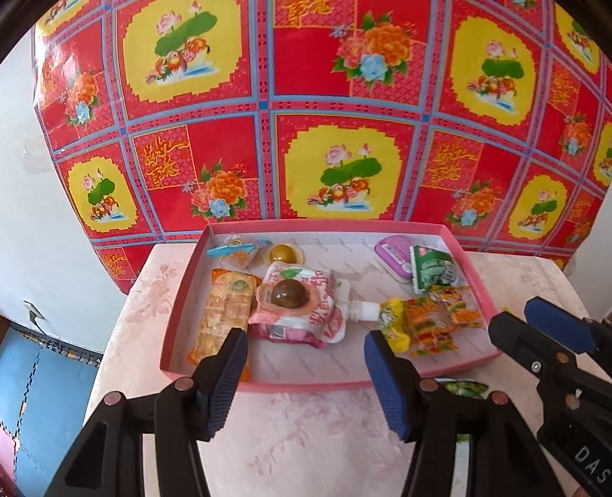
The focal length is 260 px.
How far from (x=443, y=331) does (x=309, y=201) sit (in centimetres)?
18.0

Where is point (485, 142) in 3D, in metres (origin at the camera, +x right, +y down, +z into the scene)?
(0.188, -0.116, 0.204)

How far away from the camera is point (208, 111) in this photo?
0.638ft

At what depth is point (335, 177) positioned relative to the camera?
245mm

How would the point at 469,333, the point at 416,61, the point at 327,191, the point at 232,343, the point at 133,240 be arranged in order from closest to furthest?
the point at 232,343 < the point at 416,61 < the point at 469,333 < the point at 327,191 < the point at 133,240

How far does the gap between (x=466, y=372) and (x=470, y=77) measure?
0.886ft

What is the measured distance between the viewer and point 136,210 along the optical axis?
0.257 meters

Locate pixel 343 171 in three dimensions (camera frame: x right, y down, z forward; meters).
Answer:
(0.037, -0.076, 0.241)

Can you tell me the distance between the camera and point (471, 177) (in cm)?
23.4

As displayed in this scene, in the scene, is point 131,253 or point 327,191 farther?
point 131,253

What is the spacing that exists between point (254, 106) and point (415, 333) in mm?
233

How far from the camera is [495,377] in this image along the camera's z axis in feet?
0.535

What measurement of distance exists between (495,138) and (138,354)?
0.409 m

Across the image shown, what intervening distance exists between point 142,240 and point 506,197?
47.3cm

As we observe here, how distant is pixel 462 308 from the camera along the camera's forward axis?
0.197 meters

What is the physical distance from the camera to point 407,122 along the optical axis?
20.3cm

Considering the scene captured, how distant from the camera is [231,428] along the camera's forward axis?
142mm

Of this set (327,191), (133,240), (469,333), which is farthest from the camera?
(133,240)

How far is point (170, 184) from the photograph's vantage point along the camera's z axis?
0.239 m

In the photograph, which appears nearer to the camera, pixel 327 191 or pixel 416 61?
pixel 416 61

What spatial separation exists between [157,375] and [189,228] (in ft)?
0.570

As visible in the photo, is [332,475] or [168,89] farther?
[168,89]

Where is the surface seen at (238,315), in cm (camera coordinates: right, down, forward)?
(-5.3, 5.2, 19.1)
